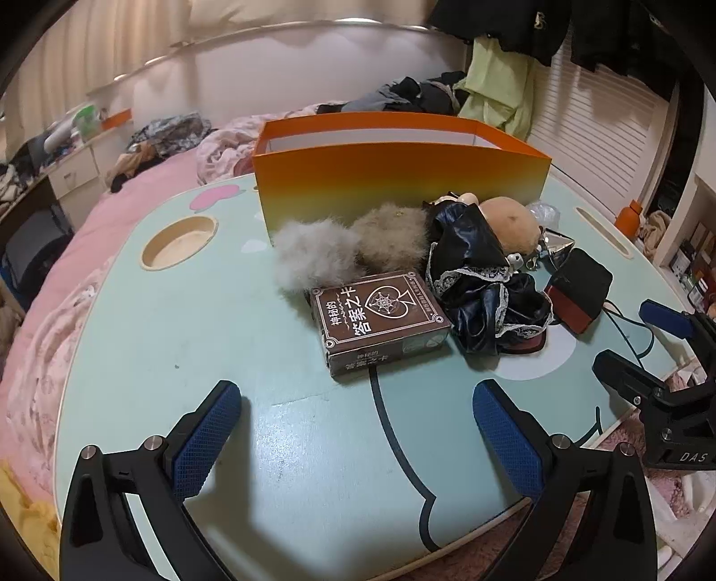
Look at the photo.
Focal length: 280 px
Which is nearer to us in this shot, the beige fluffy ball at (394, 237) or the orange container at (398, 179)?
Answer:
beige fluffy ball
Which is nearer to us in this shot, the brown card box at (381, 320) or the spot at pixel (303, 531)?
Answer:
spot at pixel (303, 531)
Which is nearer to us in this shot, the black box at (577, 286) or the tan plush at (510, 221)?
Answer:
black box
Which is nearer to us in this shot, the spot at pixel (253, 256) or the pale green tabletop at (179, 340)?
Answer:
pale green tabletop at (179, 340)
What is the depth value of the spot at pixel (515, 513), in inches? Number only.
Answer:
2.8
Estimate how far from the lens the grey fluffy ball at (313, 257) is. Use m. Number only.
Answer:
0.118
